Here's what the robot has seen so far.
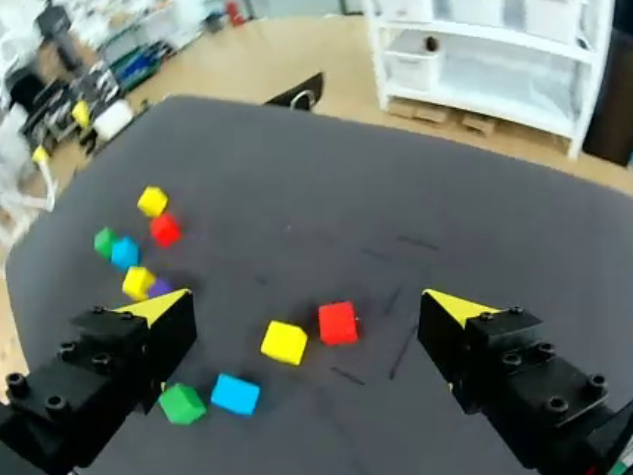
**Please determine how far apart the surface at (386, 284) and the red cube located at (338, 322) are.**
7.3 cm

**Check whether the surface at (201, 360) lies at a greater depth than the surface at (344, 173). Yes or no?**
no

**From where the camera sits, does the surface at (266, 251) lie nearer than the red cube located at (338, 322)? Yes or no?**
no

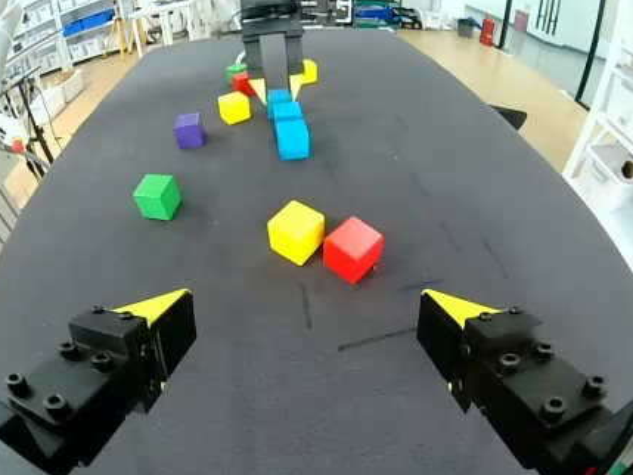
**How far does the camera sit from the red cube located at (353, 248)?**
20.7 cm

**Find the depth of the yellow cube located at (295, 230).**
21.7 cm

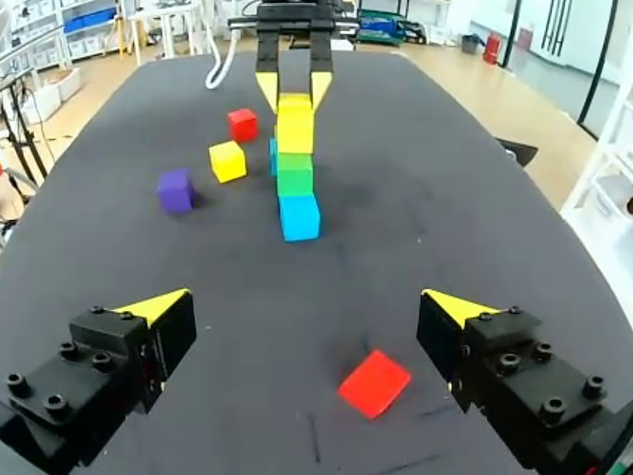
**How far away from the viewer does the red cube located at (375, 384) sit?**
16.8 cm

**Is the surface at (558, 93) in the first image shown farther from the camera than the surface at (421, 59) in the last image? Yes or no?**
no

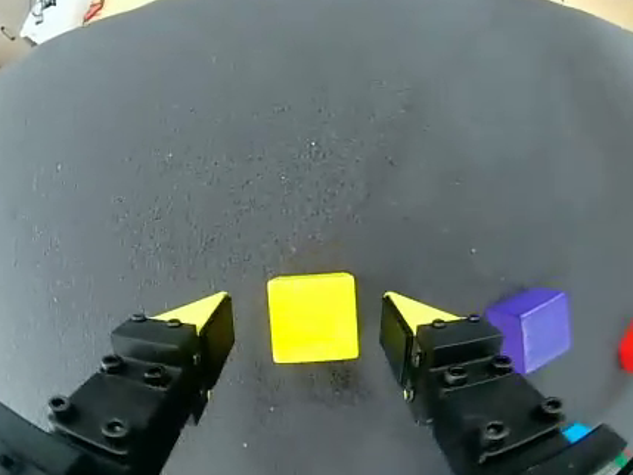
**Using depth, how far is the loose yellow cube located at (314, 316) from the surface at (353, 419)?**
6.8 cm

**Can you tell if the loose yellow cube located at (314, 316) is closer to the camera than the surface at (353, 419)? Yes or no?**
yes

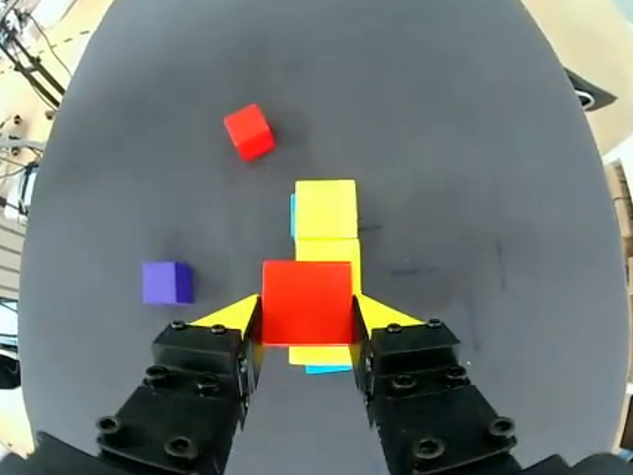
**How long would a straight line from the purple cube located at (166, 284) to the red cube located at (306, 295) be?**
13.9 cm

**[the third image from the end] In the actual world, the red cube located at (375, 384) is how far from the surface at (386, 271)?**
11.1 cm

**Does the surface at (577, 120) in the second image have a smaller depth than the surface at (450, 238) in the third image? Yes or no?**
no

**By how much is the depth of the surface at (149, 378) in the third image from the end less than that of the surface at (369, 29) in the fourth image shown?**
7.6 cm

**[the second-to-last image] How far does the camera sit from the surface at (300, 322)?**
10.5 cm

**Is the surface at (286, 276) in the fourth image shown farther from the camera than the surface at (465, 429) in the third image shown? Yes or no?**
no

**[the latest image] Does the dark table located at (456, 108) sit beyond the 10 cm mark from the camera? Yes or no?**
yes

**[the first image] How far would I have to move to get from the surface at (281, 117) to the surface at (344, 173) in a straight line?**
20.3 cm

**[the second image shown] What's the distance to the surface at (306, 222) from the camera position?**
22.2 cm

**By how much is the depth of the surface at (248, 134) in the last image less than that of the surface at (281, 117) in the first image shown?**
30.4 cm

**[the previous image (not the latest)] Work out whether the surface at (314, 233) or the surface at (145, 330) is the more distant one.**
the surface at (314, 233)

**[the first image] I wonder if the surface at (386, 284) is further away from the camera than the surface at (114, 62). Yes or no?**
no

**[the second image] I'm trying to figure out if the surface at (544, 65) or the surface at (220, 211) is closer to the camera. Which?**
the surface at (220, 211)

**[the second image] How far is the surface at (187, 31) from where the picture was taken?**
294.9 cm

